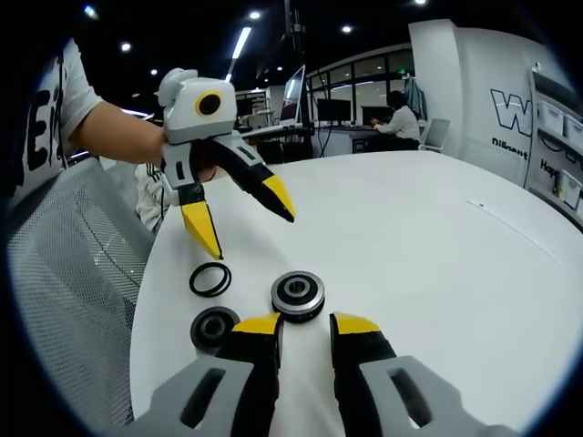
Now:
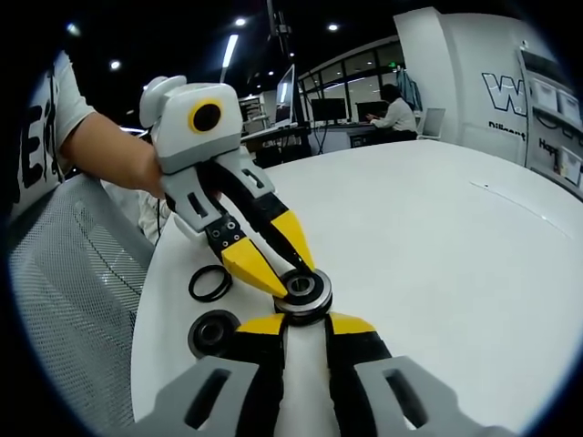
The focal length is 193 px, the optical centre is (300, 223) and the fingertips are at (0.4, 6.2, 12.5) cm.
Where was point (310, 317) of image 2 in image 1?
[304, 318]
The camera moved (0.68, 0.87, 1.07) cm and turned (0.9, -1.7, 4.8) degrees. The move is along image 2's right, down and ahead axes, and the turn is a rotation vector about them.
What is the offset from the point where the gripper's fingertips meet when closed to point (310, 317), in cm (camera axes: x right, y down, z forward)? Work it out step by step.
Match in image 1: (304, 318)
Lens distortion: small
With the camera's turn undone = (304, 318) rotated by (-0.9, 1.7, -4.8) degrees = (318, 321)
Disparity in x = 318 - 310 = 8 px, too small to triangulate
Depth: about 11.6 cm
Right of the camera: about 0.6 cm
Down from the camera: about 6.2 cm
Offset = (right, down, depth) - fingertips = (0.6, 6.2, 11.6) - (0.4, 6.2, 12.5) = (0.2, 0.0, -0.9) cm
Between the fingers? yes
